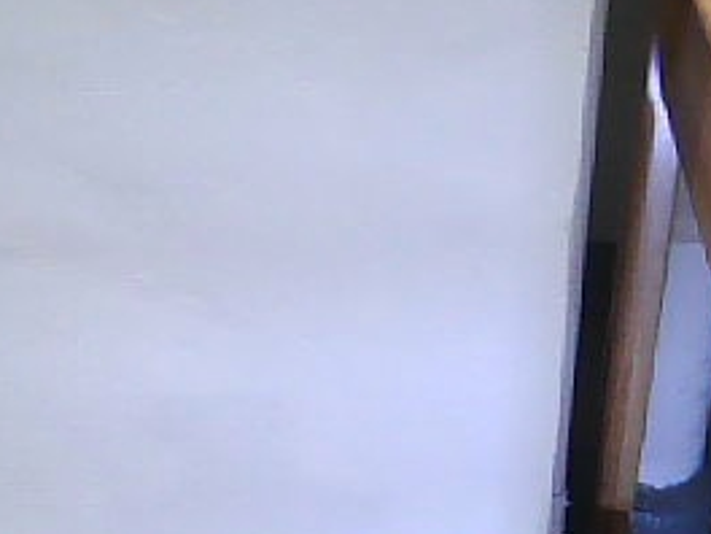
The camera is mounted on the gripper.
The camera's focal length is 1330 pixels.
The z-distance from the camera to the spot at (394, 187) is 0.872 m.
As far as I can tell, the spot at (486, 252) is 0.893 m from the camera.
The 3D distance between the spot at (187, 103) and the spot at (526, 449) comes to 0.359 m.
The z-distance from the camera to the spot at (596, 44) is 0.810 m.
From where the picture was taken, the spot at (141, 262) is about 0.914 m away.
Depth-wise, of the spot at (526, 449) and the spot at (187, 103), the nearer is the spot at (187, 103).
In camera coordinates, the spot at (216, 432) has a depth of 0.993 m.
